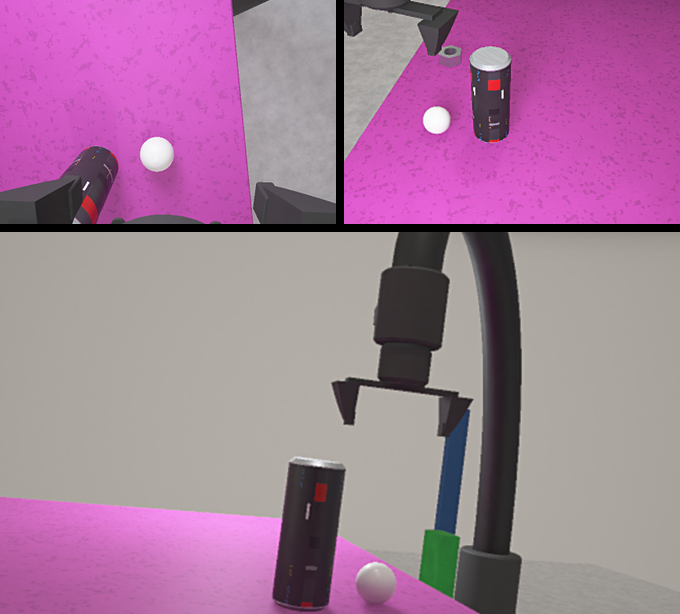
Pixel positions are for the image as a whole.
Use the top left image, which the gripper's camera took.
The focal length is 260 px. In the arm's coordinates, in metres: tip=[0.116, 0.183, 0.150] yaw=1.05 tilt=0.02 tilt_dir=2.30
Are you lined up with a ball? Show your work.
Ball: pixel (157, 154)
Spot straight below the gripper: (169, 112)
Error right in the image ≈ -0.012 m
Error up in the image ≈ -0.038 m
Image right, in the arm's axes = (cos(yaw), sin(yaw)) = (cos(1.05), sin(1.05)) = (0.498, 0.867)
Image up, in the arm's axes = (-sin(yaw), cos(yaw)) = (-0.867, 0.498)
Move = error right × image right + error up × image up = -0.012 × (0.498, 0.867) + (-0.038) × (-0.867, 0.498) = (0.027, -0.029) m
Goal = tip + move = (0.116, 0.183) + (0.027, -0.029) = (0.143, 0.154) m
Length of the move = √(0.027² + (-0.029)²) = 0.040 m
Lined up (within 0.02 m)? 0.040 ≥ 0.02, so no
